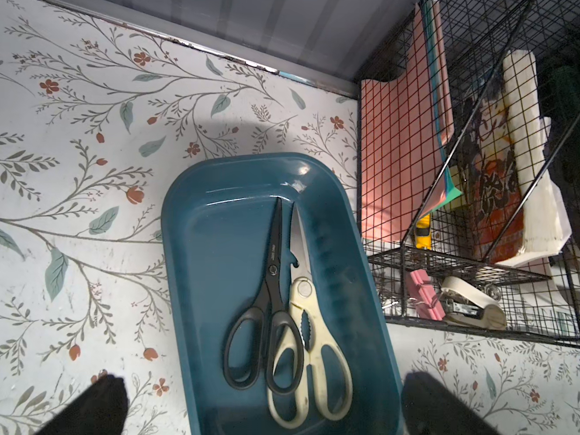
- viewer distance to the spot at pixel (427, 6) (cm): 31.5
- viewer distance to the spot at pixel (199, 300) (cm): 26.2
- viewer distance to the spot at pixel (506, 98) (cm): 32.5
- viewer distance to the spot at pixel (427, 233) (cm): 35.5
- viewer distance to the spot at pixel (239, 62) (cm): 36.0
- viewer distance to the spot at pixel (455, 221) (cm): 41.2
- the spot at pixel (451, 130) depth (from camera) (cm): 25.8
